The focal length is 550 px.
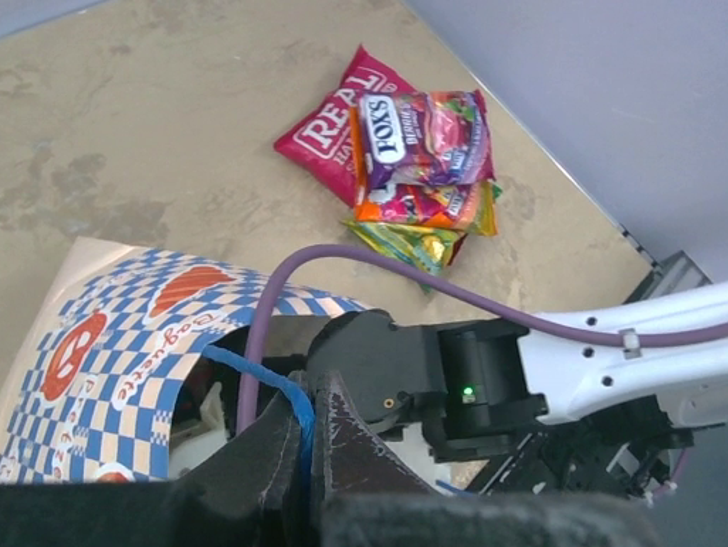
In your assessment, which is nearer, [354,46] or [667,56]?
[667,56]

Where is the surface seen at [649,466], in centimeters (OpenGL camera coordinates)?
(32.6, -22.1, -63.1)

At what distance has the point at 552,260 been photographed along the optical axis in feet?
2.391

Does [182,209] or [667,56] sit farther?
[667,56]

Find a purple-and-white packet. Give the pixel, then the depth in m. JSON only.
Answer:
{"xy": [425, 135], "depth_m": 0.602}

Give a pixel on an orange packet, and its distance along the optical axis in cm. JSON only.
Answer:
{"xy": [403, 206], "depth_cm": 60.5}

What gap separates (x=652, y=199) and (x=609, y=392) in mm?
584

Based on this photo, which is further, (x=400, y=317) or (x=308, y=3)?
(x=308, y=3)

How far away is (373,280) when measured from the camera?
632mm

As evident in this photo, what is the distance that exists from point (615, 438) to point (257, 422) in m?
0.611

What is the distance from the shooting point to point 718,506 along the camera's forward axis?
0.653 m

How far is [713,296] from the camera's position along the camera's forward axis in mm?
285

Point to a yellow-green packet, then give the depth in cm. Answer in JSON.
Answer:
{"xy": [417, 242], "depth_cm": 61.8}

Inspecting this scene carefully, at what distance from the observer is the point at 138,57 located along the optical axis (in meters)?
0.650

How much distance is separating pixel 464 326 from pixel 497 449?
0.075 m

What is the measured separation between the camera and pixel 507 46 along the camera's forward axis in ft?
2.661

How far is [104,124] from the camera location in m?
0.602

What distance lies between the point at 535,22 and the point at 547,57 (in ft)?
0.163

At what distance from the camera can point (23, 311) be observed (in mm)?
502

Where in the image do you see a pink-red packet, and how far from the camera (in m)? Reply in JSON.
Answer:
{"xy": [337, 121], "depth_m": 0.637}

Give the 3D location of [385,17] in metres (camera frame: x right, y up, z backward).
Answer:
(0.030, 0.370, -0.809)
